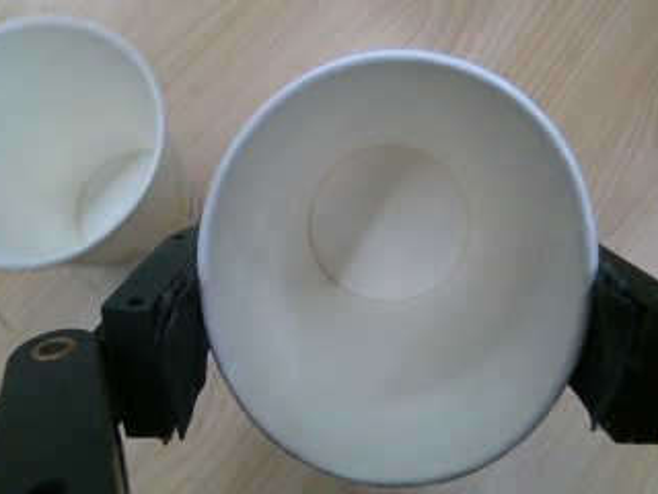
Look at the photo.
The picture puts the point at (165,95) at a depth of 21 cm.
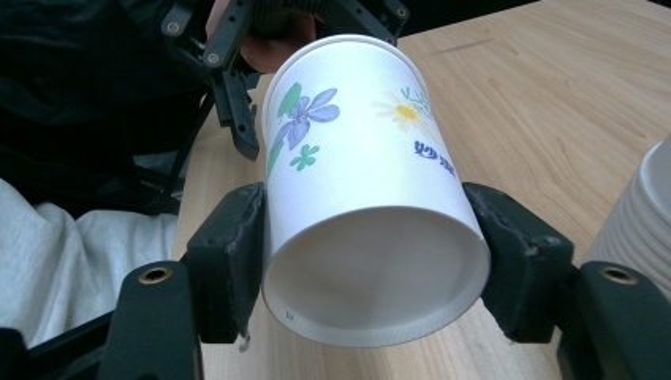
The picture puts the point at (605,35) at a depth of 40 cm.
